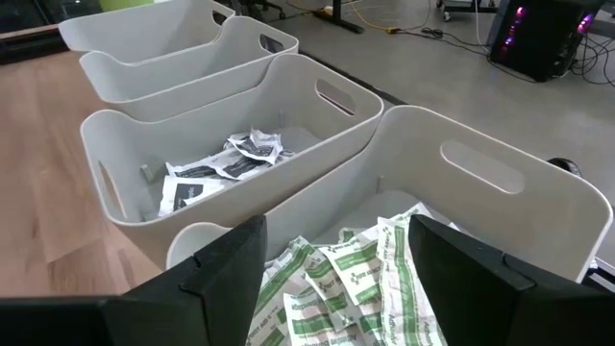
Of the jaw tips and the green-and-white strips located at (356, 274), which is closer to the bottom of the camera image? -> the green-and-white strips located at (356, 274)
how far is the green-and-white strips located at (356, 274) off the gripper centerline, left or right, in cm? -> right by 1
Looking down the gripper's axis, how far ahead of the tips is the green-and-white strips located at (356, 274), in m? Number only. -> 0.04
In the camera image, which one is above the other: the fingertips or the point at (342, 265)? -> the fingertips
